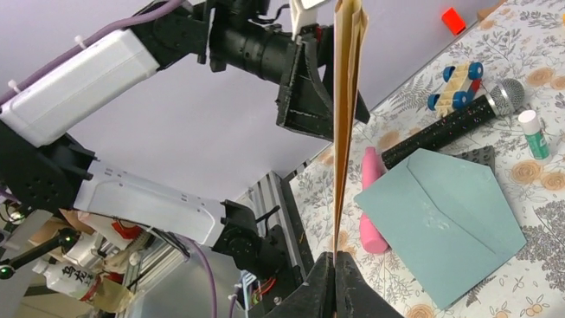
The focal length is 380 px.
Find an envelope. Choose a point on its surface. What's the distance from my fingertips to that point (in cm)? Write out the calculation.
Where the fingertips would meet: pixel (336, 258), depth ≈ 14.9 cm
Envelope: pixel (435, 207), depth ≈ 51.1 cm
Forward = object depth - fingertip depth = 51.1 - 14.9 = 36.2 cm
Right of the fingertips ≈ 13.3 cm
Down from the fingertips ≈ -2.5 cm
Total distance = √(forward² + right² + down²) = √(36.2² + 13.3² + (-2.5)²) = 38.6 cm
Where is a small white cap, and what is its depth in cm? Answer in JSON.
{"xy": [529, 120], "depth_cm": 42.9}
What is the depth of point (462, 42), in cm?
74.3
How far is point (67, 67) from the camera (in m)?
0.400
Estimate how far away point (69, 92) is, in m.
0.412
